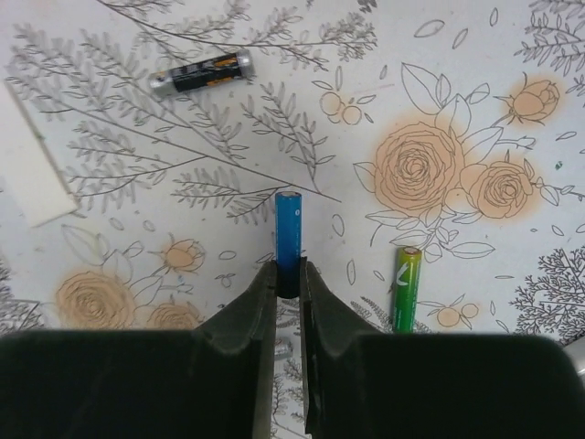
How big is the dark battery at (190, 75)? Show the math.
Physical size: about 4.2 cm
Endpoints: (150, 84), (251, 62)
Size in pixels = sqrt((251 - 150)^2 + (84 - 62)^2) = 103 px
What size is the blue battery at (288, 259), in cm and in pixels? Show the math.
Physical size: about 4.3 cm
Endpoints: (288, 191), (288, 297)
Size in pixels = 297 - 191 = 106 px
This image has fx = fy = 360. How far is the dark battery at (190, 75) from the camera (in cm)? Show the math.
Distance from the camera = focal length * physical size / size in pixels = 360 * 4.2 / 103 = 14.7 cm
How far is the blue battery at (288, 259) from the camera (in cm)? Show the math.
Distance from the camera = focal length * physical size / size in pixels = 360 * 4.3 / 106 = 14.6 cm
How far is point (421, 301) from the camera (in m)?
0.18
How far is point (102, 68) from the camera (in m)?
0.15
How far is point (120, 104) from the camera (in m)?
0.16
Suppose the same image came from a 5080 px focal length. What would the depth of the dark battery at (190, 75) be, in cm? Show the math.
Distance from the camera = focal length * physical size / size in pixels = 5080 * 4.2 / 103 = 207.1 cm
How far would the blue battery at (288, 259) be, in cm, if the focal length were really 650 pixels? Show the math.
Distance from the camera = focal length * physical size / size in pixels = 650 * 4.3 / 106 = 26.4 cm
